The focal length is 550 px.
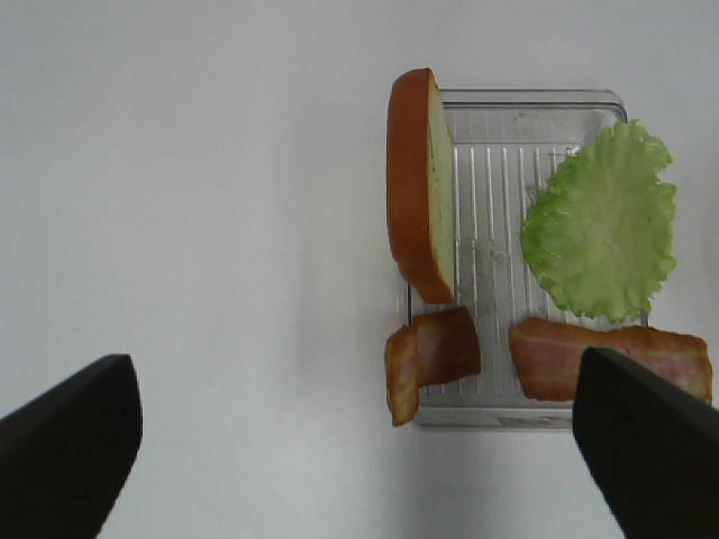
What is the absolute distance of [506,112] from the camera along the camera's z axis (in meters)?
0.34

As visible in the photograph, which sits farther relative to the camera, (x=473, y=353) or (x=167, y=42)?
(x=167, y=42)

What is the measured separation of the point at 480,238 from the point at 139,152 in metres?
0.23

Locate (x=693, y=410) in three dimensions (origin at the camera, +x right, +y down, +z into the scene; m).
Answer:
(0.055, 0.027, 0.092)

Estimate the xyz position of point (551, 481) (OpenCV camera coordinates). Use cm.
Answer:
(11.6, 14.2, 33.7)

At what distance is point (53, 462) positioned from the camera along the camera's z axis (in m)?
0.09

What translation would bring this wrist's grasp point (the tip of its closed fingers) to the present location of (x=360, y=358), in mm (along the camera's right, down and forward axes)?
(2, 40, 228)

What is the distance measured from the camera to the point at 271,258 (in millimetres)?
360

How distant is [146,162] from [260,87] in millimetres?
92

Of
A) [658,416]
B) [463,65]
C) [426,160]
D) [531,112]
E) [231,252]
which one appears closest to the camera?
[658,416]

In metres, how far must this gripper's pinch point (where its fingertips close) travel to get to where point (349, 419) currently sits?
0.23

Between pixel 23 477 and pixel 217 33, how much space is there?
0.36m

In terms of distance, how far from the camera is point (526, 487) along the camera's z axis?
336 mm

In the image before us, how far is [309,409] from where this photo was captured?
0.34 m

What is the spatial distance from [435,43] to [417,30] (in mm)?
16

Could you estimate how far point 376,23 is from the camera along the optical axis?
394 millimetres

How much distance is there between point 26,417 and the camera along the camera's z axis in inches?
3.52

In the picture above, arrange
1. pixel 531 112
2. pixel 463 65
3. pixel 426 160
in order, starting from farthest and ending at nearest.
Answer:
pixel 463 65 > pixel 531 112 > pixel 426 160

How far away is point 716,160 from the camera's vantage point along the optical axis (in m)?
0.38

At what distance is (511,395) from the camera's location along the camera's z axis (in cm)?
34.5

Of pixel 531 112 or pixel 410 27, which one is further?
pixel 410 27

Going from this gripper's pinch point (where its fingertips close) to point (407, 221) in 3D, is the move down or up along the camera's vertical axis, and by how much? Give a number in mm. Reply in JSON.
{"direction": "up", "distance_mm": 42}

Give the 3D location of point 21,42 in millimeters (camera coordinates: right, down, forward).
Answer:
(-233, -141, 388)

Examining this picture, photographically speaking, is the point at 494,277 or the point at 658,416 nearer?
the point at 658,416

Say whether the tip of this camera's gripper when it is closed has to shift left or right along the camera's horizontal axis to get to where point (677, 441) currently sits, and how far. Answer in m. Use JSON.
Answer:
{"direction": "right", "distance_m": 0.050}

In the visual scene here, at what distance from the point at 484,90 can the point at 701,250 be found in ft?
0.58

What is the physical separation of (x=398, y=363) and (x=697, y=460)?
18.8 cm
